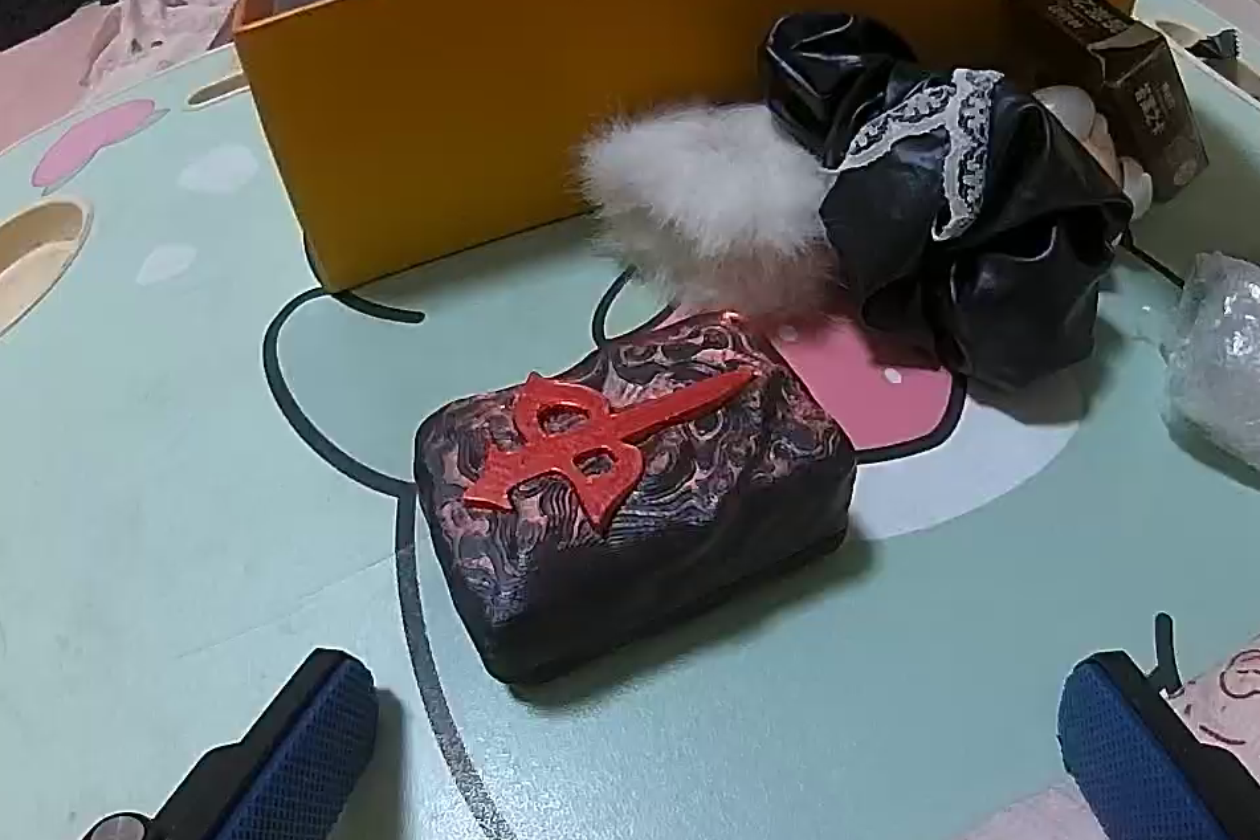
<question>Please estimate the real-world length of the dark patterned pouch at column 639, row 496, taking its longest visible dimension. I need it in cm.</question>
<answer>6.2 cm.</answer>
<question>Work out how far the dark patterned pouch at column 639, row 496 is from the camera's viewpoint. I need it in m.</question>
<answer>0.115 m.</answer>
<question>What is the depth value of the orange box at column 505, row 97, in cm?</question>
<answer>15.8 cm.</answer>
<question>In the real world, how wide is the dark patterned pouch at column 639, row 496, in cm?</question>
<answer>4.4 cm.</answer>
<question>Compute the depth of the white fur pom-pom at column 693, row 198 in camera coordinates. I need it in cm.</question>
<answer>16.2 cm.</answer>
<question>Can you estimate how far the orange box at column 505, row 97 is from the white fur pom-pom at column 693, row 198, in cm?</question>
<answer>4.6 cm.</answer>
